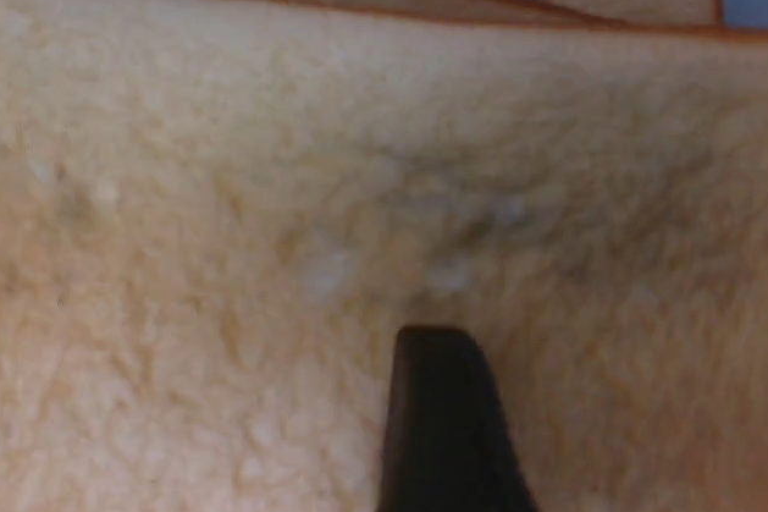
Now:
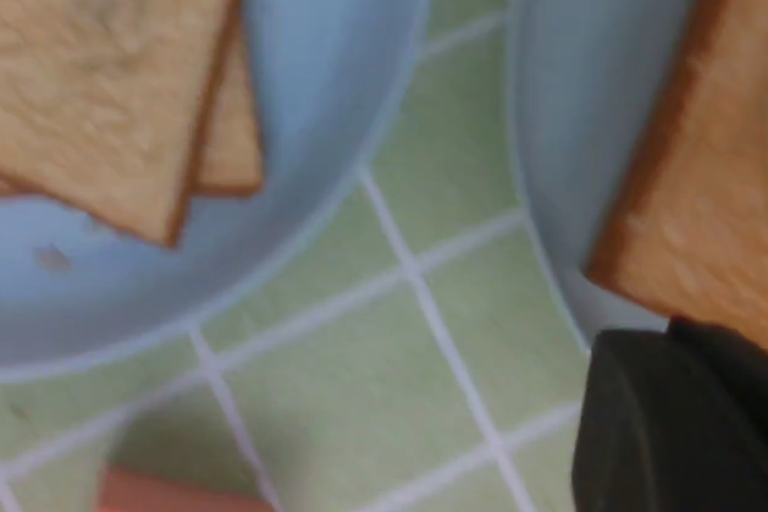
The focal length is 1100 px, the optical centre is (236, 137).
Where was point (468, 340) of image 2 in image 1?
out of view
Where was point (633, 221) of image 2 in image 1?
out of view
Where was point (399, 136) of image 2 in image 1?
out of view
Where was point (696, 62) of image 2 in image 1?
out of view
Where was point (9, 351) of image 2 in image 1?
out of view
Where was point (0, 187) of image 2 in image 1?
out of view
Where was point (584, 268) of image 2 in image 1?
out of view
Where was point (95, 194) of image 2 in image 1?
out of view
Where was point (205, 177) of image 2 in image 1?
out of view
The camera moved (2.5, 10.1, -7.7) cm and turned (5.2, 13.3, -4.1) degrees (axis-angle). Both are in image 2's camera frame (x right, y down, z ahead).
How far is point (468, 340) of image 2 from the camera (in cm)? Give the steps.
Same point in image 1: out of view, so can't triangulate
Estimated depth: about 23.8 cm
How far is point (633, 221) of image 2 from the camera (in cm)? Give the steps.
Same point in image 1: out of view, so can't triangulate
Estimated depth: about 22.4 cm
